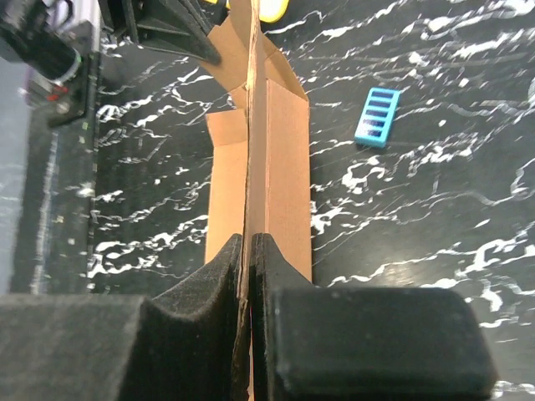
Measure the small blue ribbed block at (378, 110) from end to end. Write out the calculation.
Actual span ≈ 6.1 cm
Endpoints: (368, 145), (385, 89)
Span in the image = √((385 − 368)² + (145 − 89)²) = 59 px
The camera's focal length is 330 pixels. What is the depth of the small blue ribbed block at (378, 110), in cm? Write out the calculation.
Distance = focal length × actual span / span in the image = 330 × 6.1 / 59 = 34.1 cm
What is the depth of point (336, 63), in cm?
37.3
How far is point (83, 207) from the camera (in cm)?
42.4
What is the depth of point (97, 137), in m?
0.455
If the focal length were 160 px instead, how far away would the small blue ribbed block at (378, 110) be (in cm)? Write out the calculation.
Distance = focal length × actual span / span in the image = 160 × 6.1 / 59 = 16.5 cm
